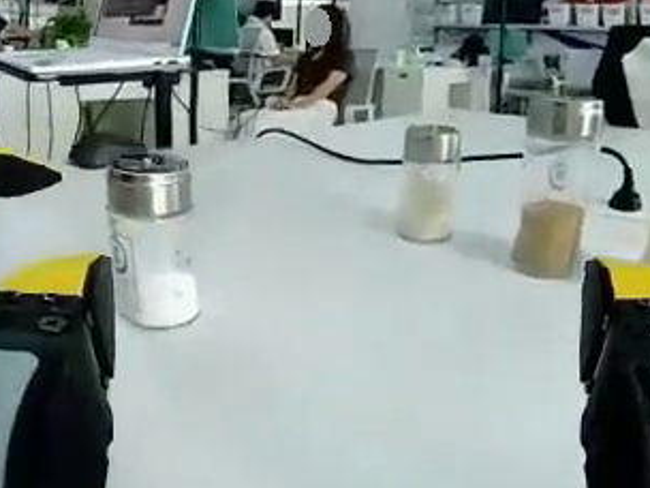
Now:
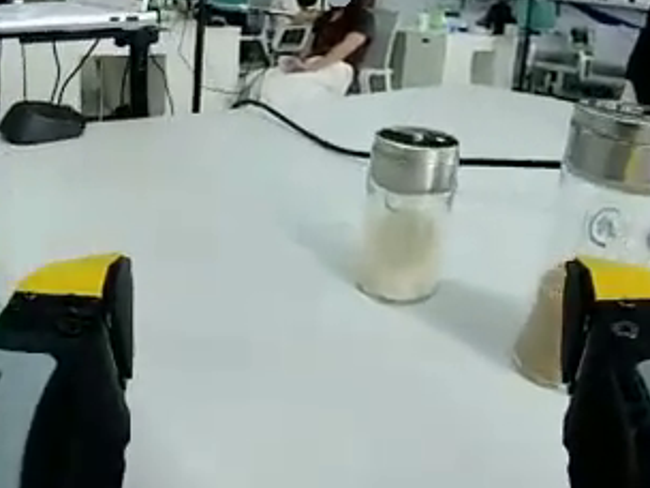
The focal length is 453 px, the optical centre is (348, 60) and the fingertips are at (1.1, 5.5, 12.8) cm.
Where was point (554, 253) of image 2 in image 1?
[532, 196]
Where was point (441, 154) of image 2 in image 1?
[451, 138]
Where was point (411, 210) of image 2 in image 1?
[433, 180]
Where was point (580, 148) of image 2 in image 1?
[536, 119]
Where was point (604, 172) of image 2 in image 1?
[552, 133]
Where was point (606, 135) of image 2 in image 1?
[555, 109]
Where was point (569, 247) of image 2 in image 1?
[541, 193]
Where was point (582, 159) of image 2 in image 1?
[538, 126]
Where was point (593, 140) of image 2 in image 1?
[542, 111]
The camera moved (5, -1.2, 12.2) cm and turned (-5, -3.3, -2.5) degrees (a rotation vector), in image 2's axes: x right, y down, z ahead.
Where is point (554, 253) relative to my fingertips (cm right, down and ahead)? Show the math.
Match in image 1: (532, 196)
Lens distortion: too large to triangulate
Depth by eye ≈ 15.7 cm
Right of the camera ≈ 8.3 cm
Down from the camera ≈ 7.8 cm
From the fingertips = (right, down, depth) − fingertips = (8.3, 7.8, 15.7) − (1.1, 5.5, 12.8) = (7.2, 2.3, 2.9) cm
Is that point where the fingertips would close? no
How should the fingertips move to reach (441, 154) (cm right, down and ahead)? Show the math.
Match in image 1: (451, 138)
Lens distortion: small
Corrected for the turn = (451, 138) rotated by (5, 3.3, 2.5) degrees = (475, 104)
Disparity in y = 104 − 154 = -50 px
Pixels from centre = 104 − 60 = 44 px
Depth = (focal length × move down − pixels from centre × move ahead) ÷ disparity = (453 × (-1.2) − 44 × 12.2) ÷ (-50) = (-543.6 − 536.8) ÷ (-50) = -1080.4 ÷ (-50) = 21.6 cm
Right of the camera ≈ 4.6 cm
Down from the camera ≈ 4.6 cm
From the fingertips = (right, down, depth) − fingertips = (4.6, 4.6, 21.6) − (1.1, 5.5, 12.8) = (3.5, -0.9, 8.8) cm
Is that point where the fingertips would close? no
